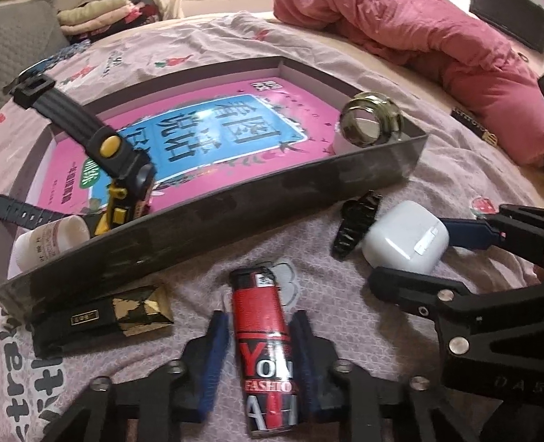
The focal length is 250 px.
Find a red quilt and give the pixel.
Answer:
[430, 25]

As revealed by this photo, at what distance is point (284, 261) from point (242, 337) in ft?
0.155

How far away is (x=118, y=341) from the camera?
0.317ft

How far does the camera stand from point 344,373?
6.9 centimetres

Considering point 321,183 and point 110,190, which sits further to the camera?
point 321,183

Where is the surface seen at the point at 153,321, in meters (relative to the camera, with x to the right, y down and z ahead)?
(-0.056, 0.046, 0.103)

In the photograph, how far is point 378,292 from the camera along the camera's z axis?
121 millimetres

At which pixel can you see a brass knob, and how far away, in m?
(369, 123), 0.146 m

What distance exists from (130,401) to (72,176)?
0.639 ft

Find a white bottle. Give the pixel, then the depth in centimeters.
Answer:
(48,238), 9.2 centimeters

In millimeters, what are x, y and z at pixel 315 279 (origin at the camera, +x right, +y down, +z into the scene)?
(23, 31, 130)

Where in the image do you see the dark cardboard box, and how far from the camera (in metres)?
(224, 226), 0.125 metres

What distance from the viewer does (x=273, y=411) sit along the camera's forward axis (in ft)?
0.261

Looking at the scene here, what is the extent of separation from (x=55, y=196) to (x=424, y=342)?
0.273 metres

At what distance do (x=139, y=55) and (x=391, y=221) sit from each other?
0.586 metres

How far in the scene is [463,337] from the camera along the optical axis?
6.1cm

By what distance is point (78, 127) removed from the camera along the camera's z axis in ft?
0.257

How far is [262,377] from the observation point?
8.9 centimetres

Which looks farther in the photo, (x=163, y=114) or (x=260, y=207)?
(x=163, y=114)

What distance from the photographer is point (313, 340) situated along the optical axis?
0.299 feet

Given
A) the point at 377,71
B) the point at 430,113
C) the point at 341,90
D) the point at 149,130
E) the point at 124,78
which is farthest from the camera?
the point at 377,71
